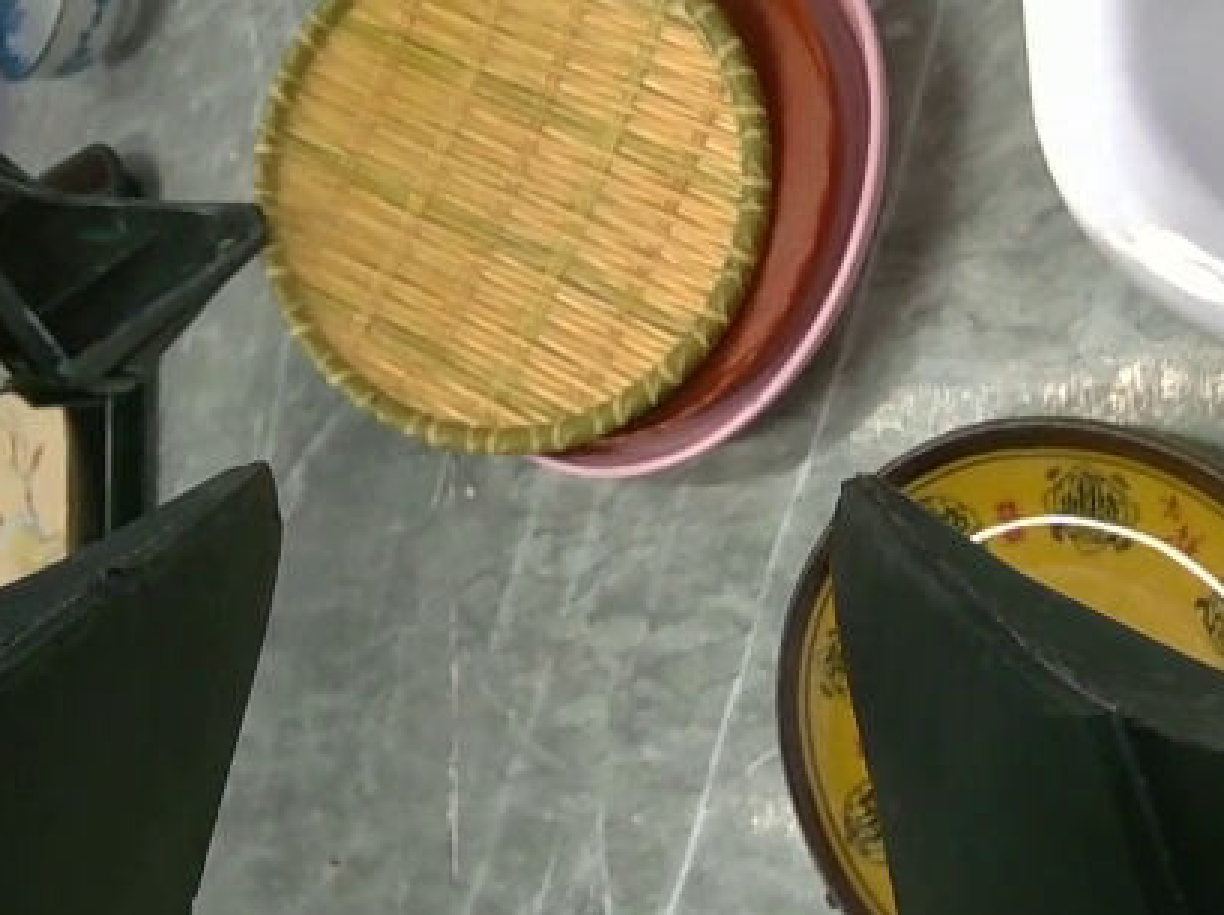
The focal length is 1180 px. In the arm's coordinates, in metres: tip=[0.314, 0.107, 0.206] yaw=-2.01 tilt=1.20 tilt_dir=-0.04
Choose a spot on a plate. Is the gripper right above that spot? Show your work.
Plate: pixel (1099, 509)
Going straight down, the gripper lands at: (1118, 515)
Offset right in the image ~ -0.005 m
Offset up in the image ~ 0.001 m
Image right, in the arm's axes = (cos(yaw), sin(yaw)) = (cos(-2.01), sin(-2.01)) = (-0.425, -0.905)
Image up, in the arm's axes = (-sin(yaw), cos(yaw)) = (0.905, -0.425)
Move = offset right * image right + offset up * image up = -0.005 * (-0.425, -0.905) + 0.001 * (0.905, -0.425) = (0.003, 0.004) m
Target = tip + move = (0.314, 0.107) + (0.003, 0.004) = (0.317, 0.111) m
Length of the move = sqrt(0.003**2 + 0.004**2) = 0.005 m
Lined up (within 0.02 m)? 0.005 < 0.02, so yes
